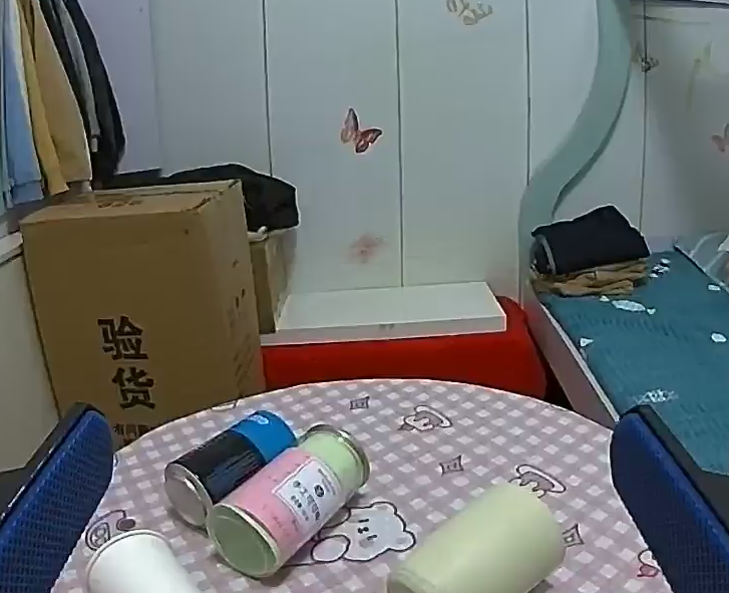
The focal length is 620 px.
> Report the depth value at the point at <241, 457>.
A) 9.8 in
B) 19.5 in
B)
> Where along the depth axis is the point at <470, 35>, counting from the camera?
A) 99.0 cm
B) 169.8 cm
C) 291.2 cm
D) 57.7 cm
B)
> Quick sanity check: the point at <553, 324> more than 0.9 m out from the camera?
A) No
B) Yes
B)
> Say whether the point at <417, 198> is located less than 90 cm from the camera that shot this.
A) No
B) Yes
A)
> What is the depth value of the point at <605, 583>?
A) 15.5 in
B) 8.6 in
A)
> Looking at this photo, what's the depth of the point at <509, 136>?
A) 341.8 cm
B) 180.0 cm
B)
